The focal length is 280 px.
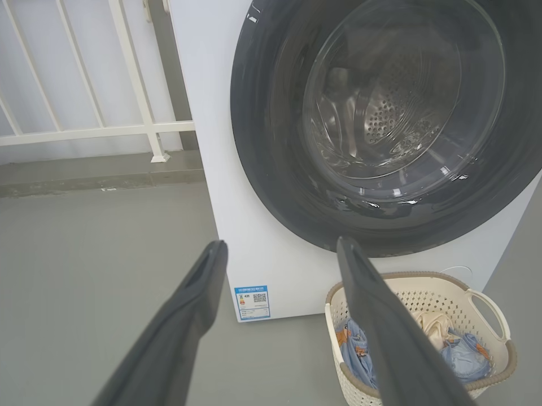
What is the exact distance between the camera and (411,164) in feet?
1.513

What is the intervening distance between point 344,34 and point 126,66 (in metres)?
0.890

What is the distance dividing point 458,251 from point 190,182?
3.033ft

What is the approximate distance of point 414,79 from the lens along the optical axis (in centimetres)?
39.1

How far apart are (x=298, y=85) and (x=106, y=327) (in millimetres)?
638

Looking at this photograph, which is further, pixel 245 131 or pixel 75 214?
pixel 75 214

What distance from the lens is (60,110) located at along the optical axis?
1019 mm

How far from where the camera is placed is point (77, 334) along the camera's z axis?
0.614m

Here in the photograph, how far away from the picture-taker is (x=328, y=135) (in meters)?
0.423

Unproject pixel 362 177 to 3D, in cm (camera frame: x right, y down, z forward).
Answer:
(15.5, -4.2, 46.3)

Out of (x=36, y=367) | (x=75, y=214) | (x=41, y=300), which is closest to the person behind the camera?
(x=36, y=367)

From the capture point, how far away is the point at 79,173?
109.7 centimetres

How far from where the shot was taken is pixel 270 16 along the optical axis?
11.28 inches

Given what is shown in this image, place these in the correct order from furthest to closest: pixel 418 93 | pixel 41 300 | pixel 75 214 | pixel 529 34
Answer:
pixel 75 214
pixel 41 300
pixel 418 93
pixel 529 34

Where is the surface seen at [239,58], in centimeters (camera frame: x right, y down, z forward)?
(-3.5, -16.0, 30.5)

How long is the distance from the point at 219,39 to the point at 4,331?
0.776 m

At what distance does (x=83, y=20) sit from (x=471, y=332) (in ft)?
4.303

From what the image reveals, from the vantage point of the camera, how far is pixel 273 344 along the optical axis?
571 mm

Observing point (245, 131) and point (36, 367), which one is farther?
point (36, 367)

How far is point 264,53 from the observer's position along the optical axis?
30.6 centimetres

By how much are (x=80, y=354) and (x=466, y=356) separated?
2.364 ft

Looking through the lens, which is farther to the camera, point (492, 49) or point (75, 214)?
point (75, 214)

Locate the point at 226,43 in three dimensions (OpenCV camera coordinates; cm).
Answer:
(-5.2, -18.4, 31.7)
